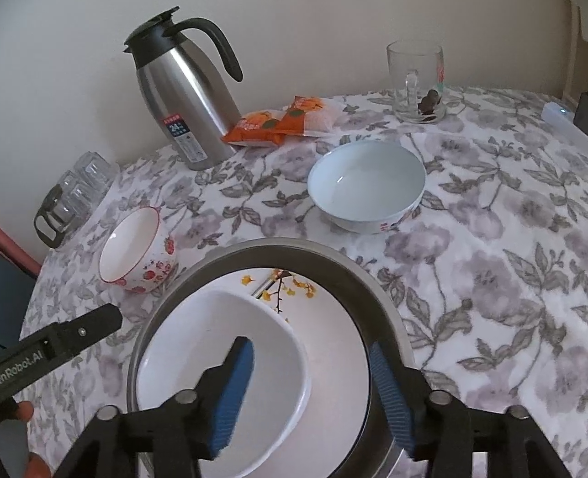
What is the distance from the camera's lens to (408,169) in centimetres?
26.2

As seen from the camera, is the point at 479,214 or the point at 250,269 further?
the point at 479,214

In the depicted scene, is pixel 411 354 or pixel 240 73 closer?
pixel 411 354

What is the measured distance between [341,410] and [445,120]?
1.328ft

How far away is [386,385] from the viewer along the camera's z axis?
8.4 cm

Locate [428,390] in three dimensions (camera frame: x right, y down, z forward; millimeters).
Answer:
(41, 46, 70)

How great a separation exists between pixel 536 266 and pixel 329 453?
0.823 ft

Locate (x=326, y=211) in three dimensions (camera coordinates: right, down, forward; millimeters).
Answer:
(28, -24, 244)

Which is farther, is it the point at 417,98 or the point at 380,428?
the point at 417,98

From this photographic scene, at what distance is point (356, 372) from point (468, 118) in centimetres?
40.5

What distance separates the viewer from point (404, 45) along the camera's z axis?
1.050ft

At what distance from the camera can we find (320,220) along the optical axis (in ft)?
1.013

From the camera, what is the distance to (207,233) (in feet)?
1.175

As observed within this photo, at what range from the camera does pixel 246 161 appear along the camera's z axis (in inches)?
16.78

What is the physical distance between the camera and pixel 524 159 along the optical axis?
0.890 feet

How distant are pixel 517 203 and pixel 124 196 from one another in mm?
679

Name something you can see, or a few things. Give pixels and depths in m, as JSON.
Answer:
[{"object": "worktop", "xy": [511, 267], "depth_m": 0.208}]

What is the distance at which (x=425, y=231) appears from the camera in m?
0.261
